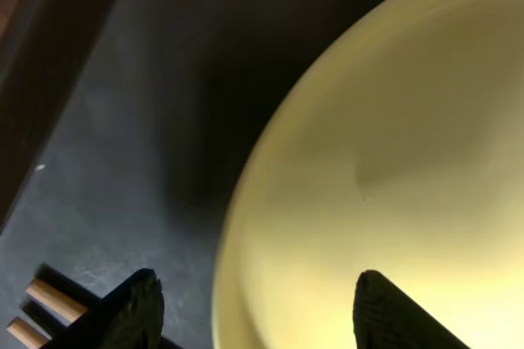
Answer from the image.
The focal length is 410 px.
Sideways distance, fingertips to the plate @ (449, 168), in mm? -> 62 millimetres right.
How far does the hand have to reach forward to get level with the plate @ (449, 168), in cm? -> 4.1 centimetres.
